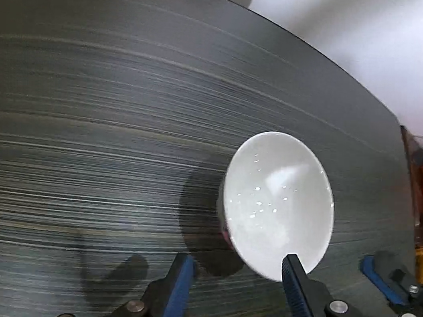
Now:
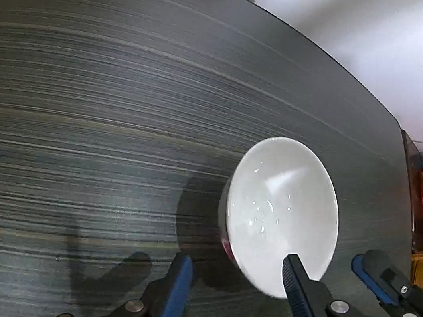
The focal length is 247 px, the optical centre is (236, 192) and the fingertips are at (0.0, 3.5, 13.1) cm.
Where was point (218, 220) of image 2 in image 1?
[217, 213]
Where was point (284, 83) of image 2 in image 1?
[282, 84]
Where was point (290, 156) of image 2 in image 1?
[285, 150]
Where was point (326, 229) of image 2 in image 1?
[323, 224]
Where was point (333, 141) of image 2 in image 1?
[333, 139]
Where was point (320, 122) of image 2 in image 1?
[317, 120]
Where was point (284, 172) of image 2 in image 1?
[279, 167]
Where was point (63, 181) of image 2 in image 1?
[72, 178]
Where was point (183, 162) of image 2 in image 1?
[185, 159]
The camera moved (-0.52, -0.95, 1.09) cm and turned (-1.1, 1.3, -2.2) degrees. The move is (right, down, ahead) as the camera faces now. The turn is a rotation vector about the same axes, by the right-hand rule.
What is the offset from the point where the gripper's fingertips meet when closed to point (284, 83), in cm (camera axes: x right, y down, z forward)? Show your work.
Match in image 1: (282, 84)
Lens distortion: too large to triangulate
Depth ≈ 25.8 cm
Right of the camera ≈ 5.4 cm
Down from the camera ≈ -12.5 cm
Offset = (right, down, depth) − fingertips = (5.4, -12.5, 25.8) − (0.0, 3.5, 13.1) = (5.4, -16.0, 12.7) cm
Between the fingers? no
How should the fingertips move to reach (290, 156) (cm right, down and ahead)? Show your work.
Match in image 1: (285, 150)
Lens distortion: small
Without the rotation = (285, 150) rotated by (1.1, -1.3, 2.2) degrees = (281, 147)
Disparity in x = 281 − 290 = -9 px, too small to triangulate
Depth ≈ 18.5 cm
Right of the camera ≈ 4.2 cm
Down from the camera ≈ -2.8 cm
Offset = (right, down, depth) − fingertips = (4.2, -2.8, 18.5) − (0.0, 3.5, 13.1) = (4.2, -6.3, 5.4) cm
Between the fingers? no
